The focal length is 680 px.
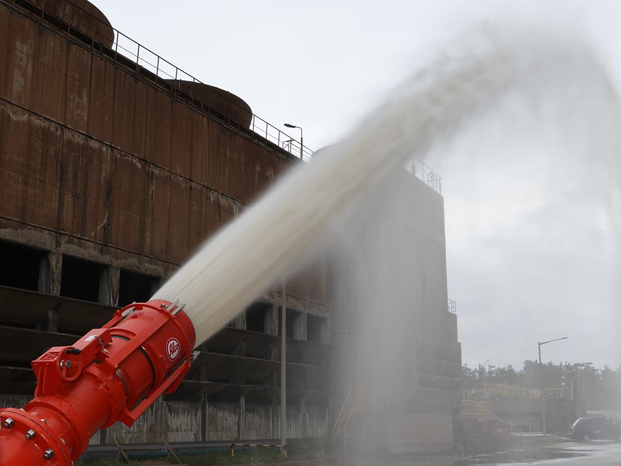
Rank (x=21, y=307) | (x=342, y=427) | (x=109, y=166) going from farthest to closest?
(x=342, y=427)
(x=109, y=166)
(x=21, y=307)

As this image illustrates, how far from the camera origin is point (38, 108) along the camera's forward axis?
64.5 feet

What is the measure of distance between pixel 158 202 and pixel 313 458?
1117cm

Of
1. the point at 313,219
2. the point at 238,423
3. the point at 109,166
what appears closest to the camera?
the point at 313,219

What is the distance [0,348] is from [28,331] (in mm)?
1308

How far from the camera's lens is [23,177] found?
735 inches

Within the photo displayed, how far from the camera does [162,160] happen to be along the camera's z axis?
923 inches

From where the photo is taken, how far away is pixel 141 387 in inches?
182

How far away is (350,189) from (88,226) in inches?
537

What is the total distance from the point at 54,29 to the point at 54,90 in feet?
6.29

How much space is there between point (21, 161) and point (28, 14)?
14.8 feet

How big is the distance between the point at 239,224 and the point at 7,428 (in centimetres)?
329

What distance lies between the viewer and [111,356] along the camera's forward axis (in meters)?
4.45

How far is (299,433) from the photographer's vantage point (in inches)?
1147

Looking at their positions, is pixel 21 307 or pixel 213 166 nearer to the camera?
pixel 21 307

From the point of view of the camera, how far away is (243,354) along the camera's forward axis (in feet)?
84.1

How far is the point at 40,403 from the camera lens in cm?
411

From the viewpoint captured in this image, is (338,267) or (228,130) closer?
(228,130)

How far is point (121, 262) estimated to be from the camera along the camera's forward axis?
21.1 meters

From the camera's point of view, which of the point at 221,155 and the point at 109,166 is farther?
the point at 221,155

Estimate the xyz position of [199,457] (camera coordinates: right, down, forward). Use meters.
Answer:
(-3.62, 7.29, 21.72)

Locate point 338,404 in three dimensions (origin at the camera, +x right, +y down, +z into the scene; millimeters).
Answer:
(1310, 8144, 31776)

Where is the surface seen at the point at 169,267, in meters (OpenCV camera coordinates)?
(-4.79, 1.20, 22.95)
